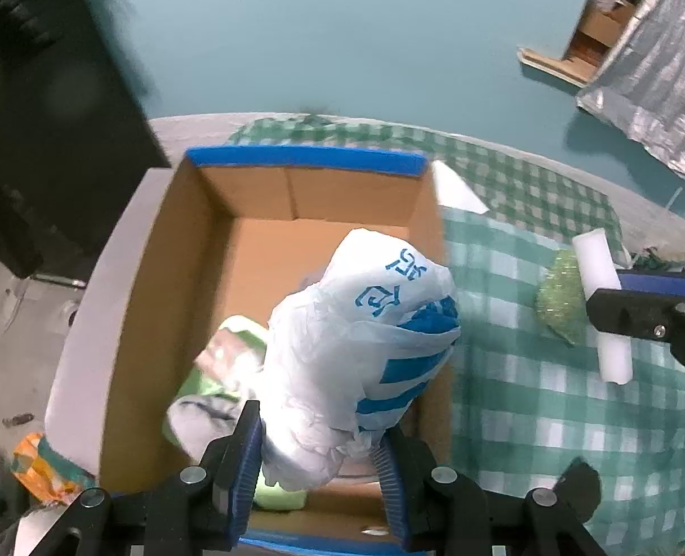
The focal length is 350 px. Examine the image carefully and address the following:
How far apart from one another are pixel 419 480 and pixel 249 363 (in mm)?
212

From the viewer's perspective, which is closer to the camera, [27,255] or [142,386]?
[142,386]

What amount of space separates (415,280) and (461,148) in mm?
889

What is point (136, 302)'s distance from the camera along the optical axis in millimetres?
223

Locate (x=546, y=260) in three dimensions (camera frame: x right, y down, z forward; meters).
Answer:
(0.249, -0.028, 0.370)

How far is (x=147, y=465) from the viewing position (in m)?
0.221

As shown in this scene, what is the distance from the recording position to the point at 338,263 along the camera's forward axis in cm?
9.6

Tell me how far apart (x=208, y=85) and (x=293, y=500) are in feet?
3.118

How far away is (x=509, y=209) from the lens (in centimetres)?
81.6

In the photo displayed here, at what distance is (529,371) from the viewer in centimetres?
31.1

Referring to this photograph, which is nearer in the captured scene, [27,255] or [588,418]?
[588,418]

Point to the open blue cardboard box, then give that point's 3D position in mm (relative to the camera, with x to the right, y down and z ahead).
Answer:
[307,158], at (-29, -106, 291)

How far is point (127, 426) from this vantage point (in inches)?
7.89

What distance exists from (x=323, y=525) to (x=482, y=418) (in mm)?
176

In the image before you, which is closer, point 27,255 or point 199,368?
point 199,368

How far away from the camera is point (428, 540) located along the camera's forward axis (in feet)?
0.192

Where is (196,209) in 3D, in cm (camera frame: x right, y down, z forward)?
(-14.3, -7.2, 31.8)

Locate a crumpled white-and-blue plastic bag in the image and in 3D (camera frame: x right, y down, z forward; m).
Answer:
(363,346), at (0.005, 0.015, 0.076)

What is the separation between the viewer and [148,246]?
238mm
